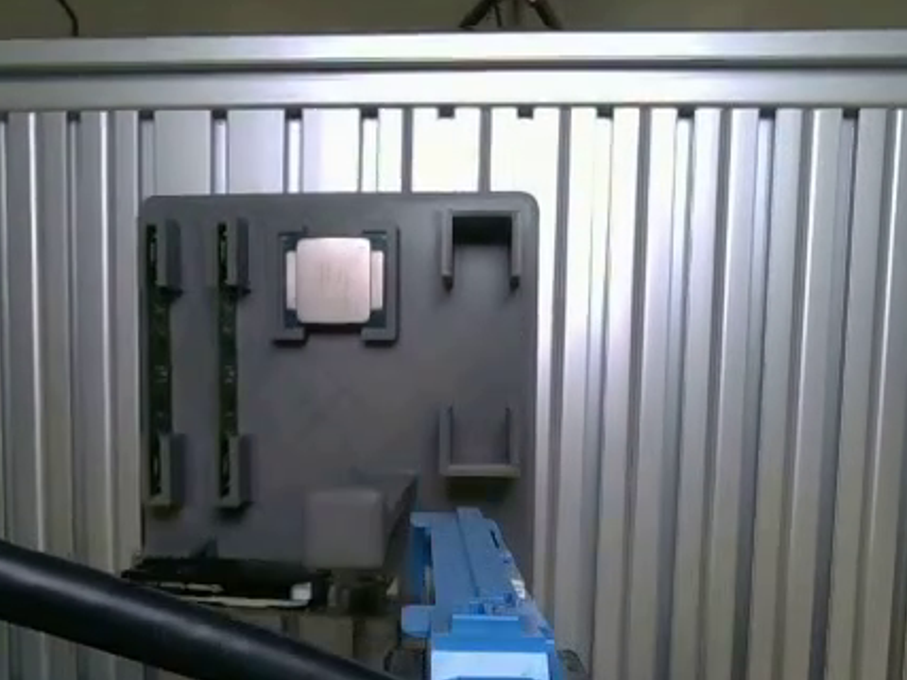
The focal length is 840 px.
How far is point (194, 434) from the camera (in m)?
0.44
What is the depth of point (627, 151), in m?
0.42
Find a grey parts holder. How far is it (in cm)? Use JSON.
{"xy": [336, 338], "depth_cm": 43.3}
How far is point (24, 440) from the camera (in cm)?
45.8
